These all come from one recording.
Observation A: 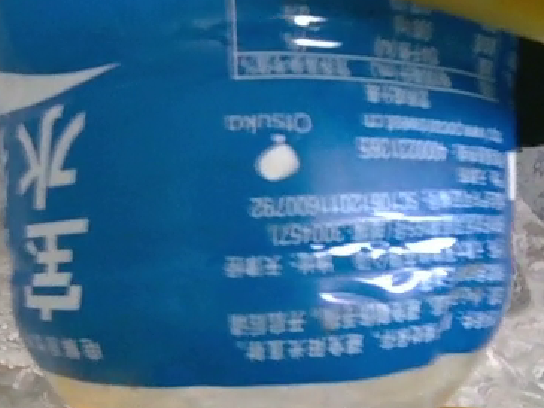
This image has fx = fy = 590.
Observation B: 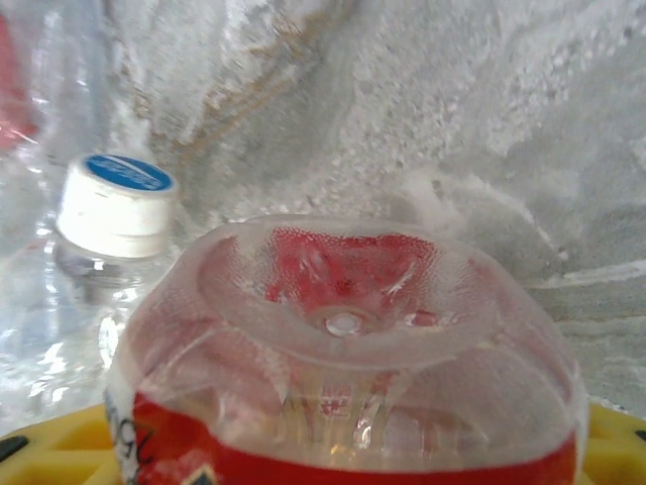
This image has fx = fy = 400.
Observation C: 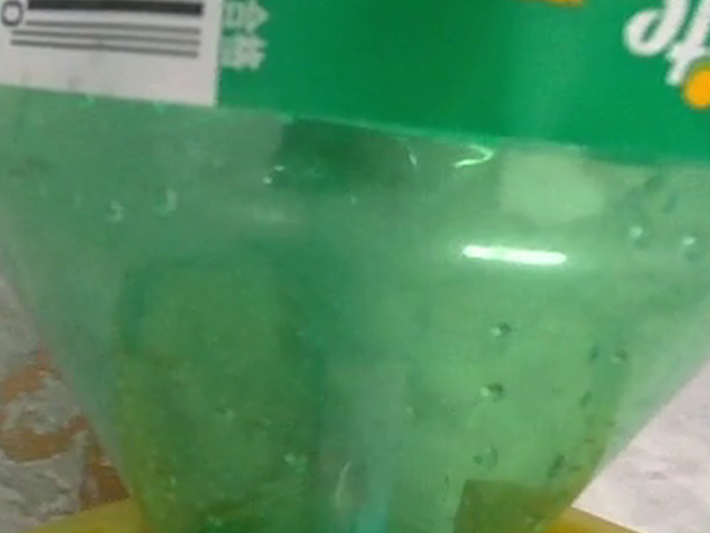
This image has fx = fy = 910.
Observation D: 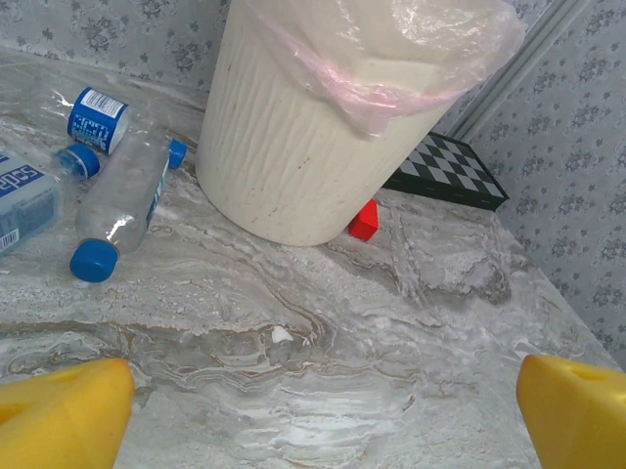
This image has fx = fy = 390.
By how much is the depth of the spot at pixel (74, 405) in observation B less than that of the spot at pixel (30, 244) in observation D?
4.1 in.
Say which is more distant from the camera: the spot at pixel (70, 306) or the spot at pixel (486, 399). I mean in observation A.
The spot at pixel (486, 399).
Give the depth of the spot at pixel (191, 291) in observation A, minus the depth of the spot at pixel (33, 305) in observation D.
-8.8 in.
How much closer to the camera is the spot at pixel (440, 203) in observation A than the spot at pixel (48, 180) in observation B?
4.9 in.
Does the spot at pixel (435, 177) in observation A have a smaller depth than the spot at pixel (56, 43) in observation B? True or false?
True.
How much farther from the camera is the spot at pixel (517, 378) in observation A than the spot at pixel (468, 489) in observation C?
17.8 in.
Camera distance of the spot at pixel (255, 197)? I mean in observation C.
2.0 in.
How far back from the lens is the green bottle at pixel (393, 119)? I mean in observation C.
2.0 in.
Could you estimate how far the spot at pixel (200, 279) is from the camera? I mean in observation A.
2.6 in.
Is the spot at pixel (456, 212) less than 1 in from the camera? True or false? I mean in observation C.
False.
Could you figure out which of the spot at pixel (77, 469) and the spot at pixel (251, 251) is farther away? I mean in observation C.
The spot at pixel (77, 469).
